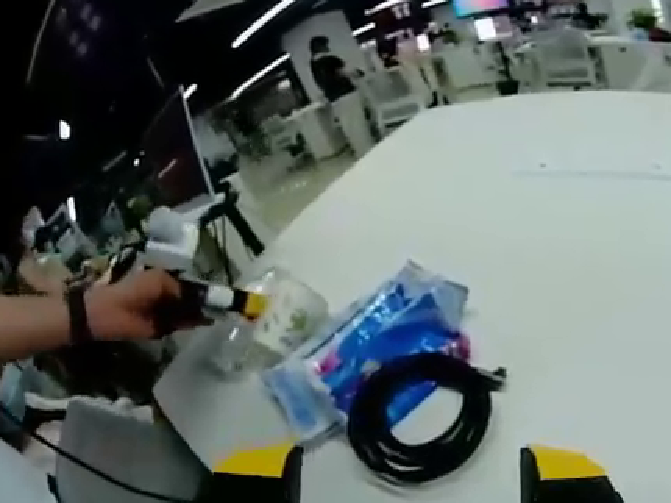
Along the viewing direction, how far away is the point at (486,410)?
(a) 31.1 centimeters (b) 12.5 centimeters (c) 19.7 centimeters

(c)

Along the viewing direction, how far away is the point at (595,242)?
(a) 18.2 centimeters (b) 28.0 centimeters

(b)

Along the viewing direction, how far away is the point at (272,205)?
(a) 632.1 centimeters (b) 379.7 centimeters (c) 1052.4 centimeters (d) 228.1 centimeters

(b)

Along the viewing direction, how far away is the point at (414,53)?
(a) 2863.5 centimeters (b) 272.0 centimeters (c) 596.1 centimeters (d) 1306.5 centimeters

(b)

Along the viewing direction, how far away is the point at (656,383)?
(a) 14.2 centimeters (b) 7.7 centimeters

(a)

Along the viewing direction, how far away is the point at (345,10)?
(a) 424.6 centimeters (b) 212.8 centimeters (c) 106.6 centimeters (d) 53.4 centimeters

(a)

